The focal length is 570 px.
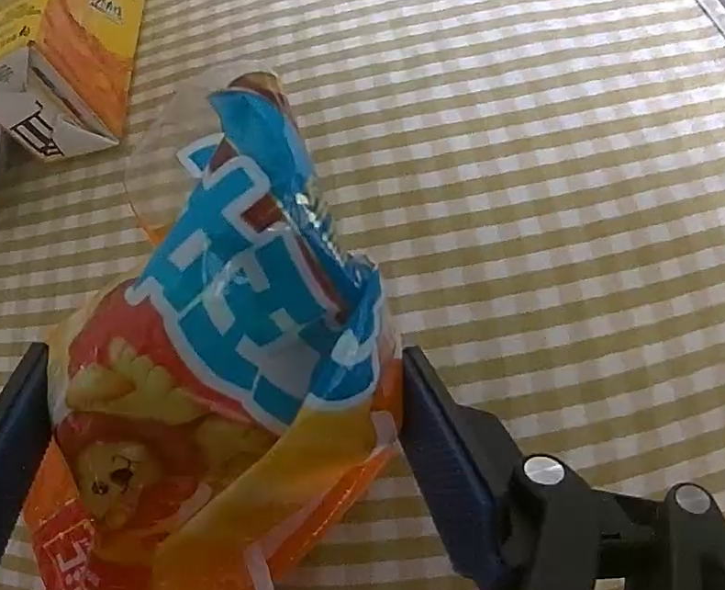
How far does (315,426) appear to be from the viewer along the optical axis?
90 mm

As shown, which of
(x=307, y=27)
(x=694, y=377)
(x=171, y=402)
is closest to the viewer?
(x=171, y=402)

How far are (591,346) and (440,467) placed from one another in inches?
2.34

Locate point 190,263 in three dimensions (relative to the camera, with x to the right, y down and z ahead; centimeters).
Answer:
(-2.8, -0.5, 8.9)

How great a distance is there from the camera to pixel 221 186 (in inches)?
3.62

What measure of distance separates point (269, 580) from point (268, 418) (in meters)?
0.035

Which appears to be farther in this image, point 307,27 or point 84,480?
point 307,27

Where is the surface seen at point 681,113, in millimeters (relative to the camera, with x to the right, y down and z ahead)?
(102, -50, 149)

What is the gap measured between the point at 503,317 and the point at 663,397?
47mm

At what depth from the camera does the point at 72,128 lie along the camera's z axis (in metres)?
0.167

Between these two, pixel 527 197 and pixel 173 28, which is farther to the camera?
pixel 173 28

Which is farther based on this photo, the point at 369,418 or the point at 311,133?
the point at 311,133

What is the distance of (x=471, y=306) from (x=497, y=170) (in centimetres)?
4.0

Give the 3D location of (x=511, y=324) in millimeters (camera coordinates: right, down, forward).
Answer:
(37, 8, 138)

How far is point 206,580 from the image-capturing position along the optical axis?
0.299ft

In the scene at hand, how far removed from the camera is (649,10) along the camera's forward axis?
6.49 inches

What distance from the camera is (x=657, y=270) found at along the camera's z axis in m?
0.135

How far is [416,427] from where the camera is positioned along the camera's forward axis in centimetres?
10.5

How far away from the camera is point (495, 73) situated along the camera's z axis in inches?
6.53

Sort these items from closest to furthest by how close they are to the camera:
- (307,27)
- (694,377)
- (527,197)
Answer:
(694,377), (527,197), (307,27)

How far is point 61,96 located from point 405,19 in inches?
4.74

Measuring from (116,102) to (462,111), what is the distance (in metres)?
0.120

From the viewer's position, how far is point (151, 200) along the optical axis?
0.103 m
